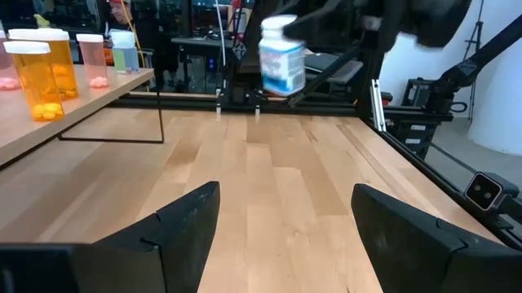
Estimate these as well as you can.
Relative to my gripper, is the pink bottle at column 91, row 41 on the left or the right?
left
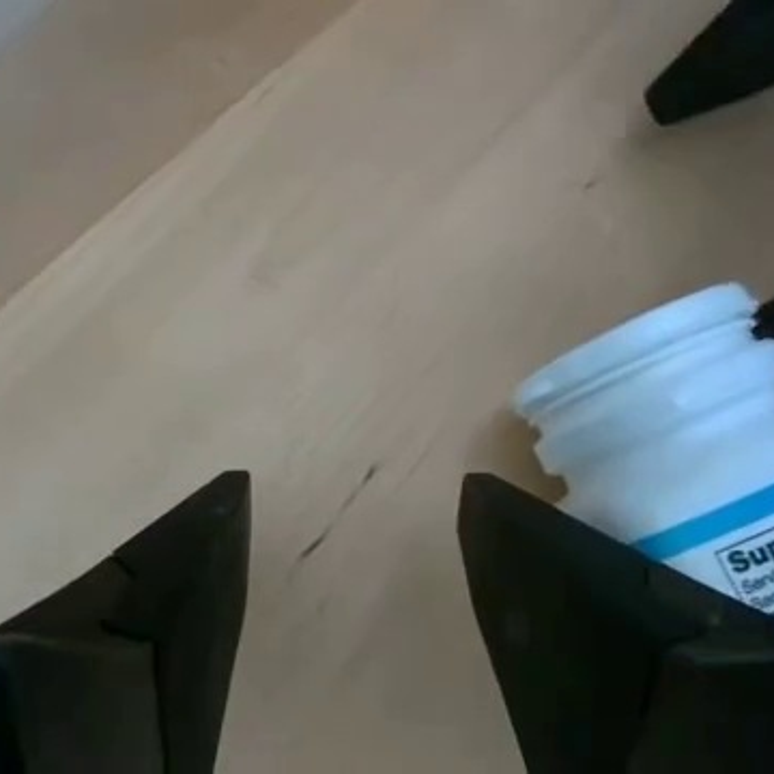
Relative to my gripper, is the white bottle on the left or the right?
right
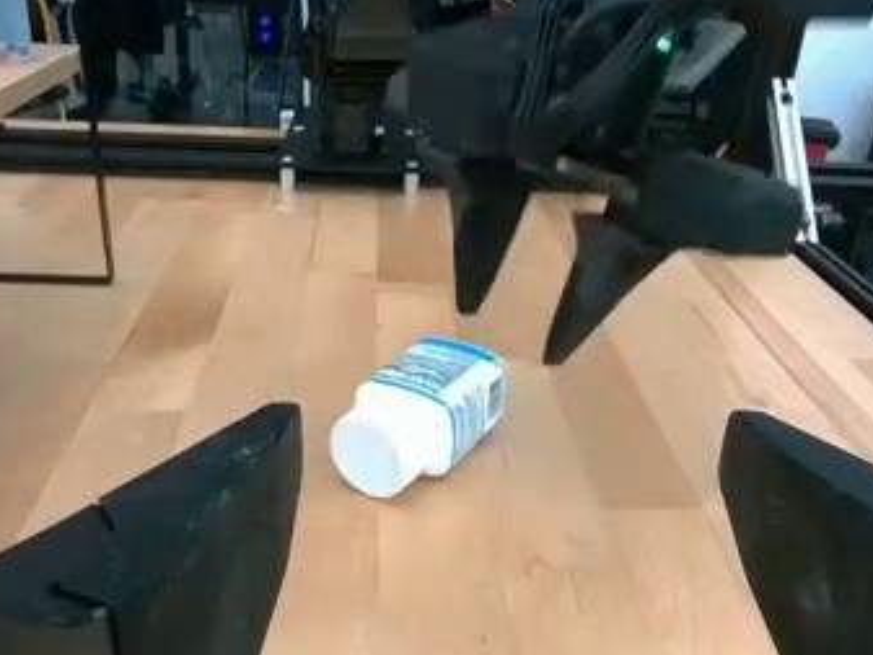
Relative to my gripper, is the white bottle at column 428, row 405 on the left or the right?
left
